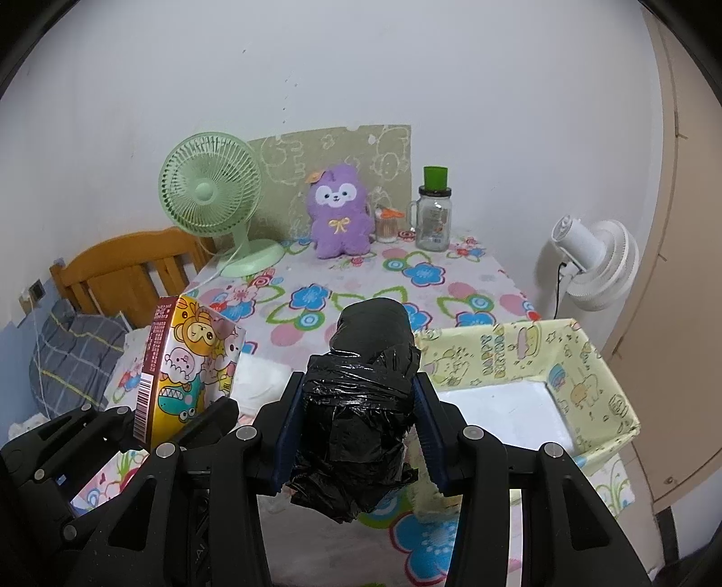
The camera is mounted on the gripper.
The arm must reach the purple plush, starting from the green fan; which direction across the image is that, left or right?
[a] right [b] left
[a] right

Which side of the image has the green fan in it, left or right?
[a] right [b] left
[b] left

